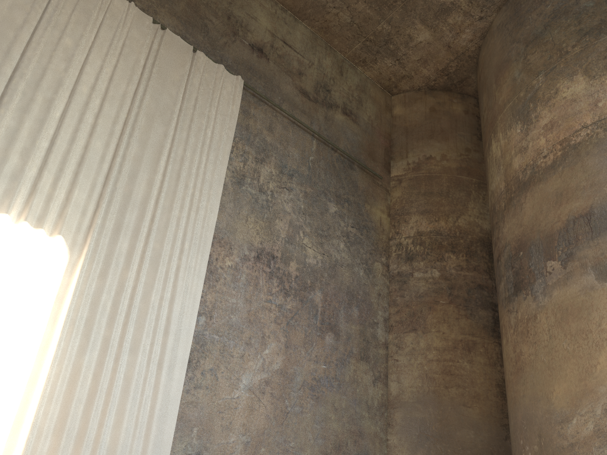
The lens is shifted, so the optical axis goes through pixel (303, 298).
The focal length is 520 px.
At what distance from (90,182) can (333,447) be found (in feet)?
16.9

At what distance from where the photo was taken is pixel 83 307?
6.08m

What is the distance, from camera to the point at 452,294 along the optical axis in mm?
9870

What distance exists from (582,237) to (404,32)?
6.51 metres

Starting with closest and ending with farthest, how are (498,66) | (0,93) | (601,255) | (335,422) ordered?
(0,93) → (601,255) → (335,422) → (498,66)

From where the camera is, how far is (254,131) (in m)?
9.13

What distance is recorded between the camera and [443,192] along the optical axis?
1099 cm

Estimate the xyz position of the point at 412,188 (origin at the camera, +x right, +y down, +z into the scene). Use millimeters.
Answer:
(2329, -2340, 11155)

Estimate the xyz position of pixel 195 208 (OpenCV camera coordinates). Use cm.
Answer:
(-157, -130, 757)

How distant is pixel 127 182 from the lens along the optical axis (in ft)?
22.9

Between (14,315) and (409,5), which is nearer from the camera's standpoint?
(14,315)

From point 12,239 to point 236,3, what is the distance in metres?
6.70

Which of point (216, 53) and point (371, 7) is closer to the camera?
point (216, 53)

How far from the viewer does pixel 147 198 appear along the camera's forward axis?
708 centimetres

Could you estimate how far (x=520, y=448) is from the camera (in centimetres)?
749

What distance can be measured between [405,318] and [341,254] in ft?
5.62

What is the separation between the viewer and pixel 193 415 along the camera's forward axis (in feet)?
22.1

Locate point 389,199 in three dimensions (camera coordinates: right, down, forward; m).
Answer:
(1.86, -2.11, 11.21)

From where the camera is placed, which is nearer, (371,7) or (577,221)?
(577,221)

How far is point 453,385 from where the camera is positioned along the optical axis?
29.7 ft

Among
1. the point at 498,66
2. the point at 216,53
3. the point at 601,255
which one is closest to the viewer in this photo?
the point at 601,255

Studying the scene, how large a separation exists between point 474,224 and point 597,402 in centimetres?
523

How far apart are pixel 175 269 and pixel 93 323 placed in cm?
140
